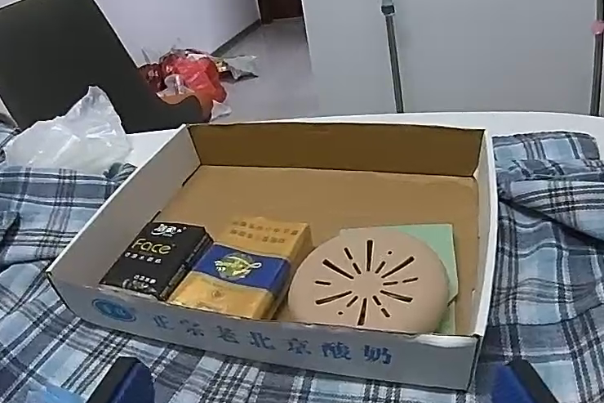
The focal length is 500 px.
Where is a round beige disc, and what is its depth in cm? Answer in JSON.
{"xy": [367, 278], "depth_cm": 25.7}
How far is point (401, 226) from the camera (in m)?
0.306
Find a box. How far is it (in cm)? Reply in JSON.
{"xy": [326, 175], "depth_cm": 37.6}
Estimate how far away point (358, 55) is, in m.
1.389
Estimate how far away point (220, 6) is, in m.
3.427
